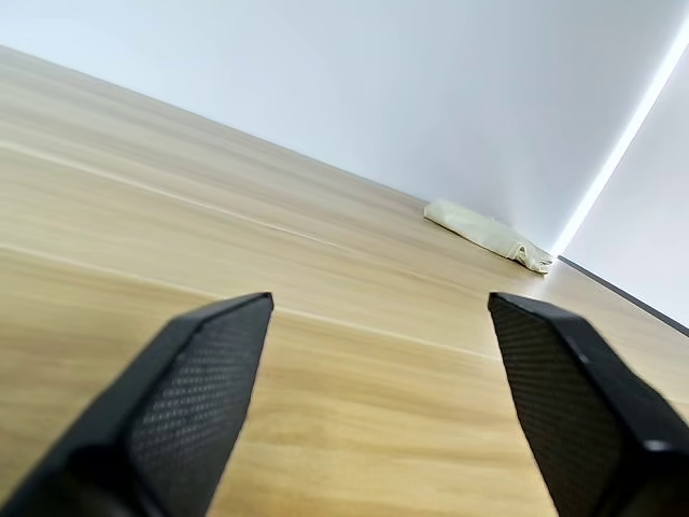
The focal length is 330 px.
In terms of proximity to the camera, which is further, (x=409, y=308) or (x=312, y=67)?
(x=312, y=67)

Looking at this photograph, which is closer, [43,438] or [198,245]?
[43,438]

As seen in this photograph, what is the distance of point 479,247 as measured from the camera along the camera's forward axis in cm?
59.3

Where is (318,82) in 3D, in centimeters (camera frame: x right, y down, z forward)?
(-5.4, -33.1, 56.2)

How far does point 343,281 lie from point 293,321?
79 millimetres

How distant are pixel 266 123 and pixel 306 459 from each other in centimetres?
58.8

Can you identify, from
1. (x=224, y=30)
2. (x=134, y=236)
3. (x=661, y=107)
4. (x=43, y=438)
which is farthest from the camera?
(x=661, y=107)

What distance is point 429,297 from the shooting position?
29.5 cm

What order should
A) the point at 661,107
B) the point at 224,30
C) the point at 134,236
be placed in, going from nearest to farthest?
1. the point at 134,236
2. the point at 224,30
3. the point at 661,107

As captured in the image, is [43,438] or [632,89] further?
[632,89]

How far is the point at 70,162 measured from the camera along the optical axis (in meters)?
0.25

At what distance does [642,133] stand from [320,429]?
0.96 meters

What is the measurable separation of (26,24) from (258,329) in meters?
0.71

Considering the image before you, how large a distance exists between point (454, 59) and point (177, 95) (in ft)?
1.59

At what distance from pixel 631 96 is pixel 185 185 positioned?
91.3 centimetres

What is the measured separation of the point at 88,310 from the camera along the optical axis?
13.9 centimetres

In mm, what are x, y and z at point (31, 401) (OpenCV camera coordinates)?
(-100, 40, 102)

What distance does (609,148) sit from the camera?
741 millimetres

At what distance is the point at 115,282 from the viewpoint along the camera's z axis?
0.522 ft

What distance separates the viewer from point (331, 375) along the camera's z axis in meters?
0.16

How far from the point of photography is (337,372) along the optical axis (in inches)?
6.47

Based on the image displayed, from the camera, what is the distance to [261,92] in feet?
1.83

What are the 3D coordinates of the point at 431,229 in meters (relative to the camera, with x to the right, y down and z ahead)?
(0.139, -0.077, 0.554)
